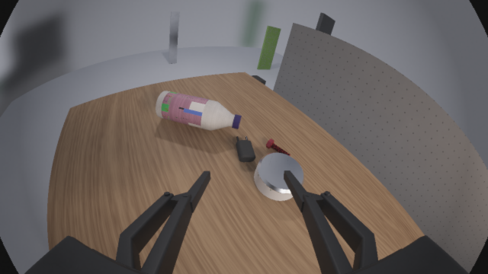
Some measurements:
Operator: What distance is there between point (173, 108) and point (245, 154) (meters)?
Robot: 0.172
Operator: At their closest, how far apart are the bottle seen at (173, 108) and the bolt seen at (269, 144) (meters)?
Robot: 0.066
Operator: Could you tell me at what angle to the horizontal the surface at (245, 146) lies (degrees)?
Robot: 0
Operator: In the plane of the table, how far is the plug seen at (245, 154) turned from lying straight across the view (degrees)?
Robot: 79
